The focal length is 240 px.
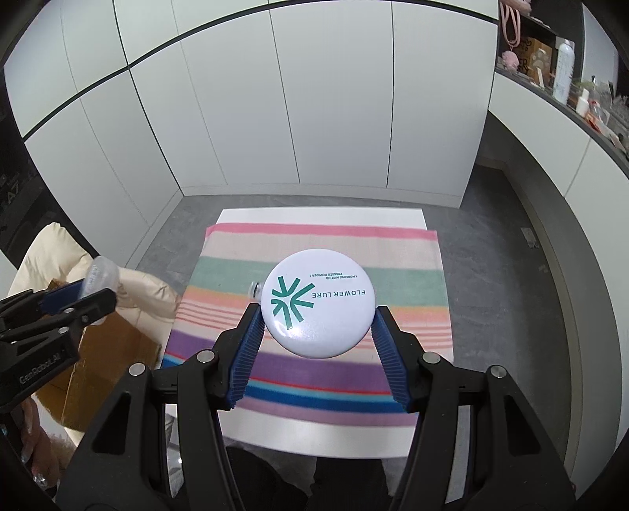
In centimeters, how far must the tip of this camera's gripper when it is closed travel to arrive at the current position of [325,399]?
29.0

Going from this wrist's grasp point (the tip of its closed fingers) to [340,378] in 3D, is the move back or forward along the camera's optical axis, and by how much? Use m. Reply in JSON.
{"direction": "forward", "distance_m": 0.225}

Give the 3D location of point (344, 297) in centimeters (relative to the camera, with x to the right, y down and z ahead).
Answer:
(1.4, 2.3, 11.0)

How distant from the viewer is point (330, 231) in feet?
1.831

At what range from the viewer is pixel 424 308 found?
0.413 meters

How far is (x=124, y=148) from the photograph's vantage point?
37.56 inches

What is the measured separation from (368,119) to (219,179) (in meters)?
0.940

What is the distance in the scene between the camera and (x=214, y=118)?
1043 mm

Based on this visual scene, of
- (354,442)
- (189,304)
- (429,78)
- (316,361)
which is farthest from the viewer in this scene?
(429,78)

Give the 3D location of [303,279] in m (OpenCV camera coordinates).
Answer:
(-0.006, 0.015, 0.116)

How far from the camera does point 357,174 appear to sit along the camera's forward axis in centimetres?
118.4

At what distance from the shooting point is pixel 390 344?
0.285 feet

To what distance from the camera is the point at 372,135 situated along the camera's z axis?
0.995 metres

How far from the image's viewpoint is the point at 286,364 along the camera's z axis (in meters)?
0.379

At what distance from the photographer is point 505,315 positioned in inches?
30.56

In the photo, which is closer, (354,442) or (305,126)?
(354,442)

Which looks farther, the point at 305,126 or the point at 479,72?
the point at 305,126

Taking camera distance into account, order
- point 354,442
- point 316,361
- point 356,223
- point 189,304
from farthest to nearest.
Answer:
1. point 356,223
2. point 189,304
3. point 316,361
4. point 354,442

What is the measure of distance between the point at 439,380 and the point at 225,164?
4.730 feet

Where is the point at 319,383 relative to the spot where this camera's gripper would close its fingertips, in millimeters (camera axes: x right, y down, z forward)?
(6, 184, 224)

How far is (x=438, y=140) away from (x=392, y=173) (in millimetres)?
299

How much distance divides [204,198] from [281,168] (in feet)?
2.033

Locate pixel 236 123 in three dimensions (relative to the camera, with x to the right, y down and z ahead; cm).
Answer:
(-39.4, -62.5, 105.5)

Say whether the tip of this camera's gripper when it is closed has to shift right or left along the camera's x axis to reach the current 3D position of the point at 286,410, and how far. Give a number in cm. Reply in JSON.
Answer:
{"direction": "left", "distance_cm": 4.8}

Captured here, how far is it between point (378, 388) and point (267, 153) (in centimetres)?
116.3

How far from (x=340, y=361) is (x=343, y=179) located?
40.03 inches

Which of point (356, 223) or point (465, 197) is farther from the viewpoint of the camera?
point (465, 197)
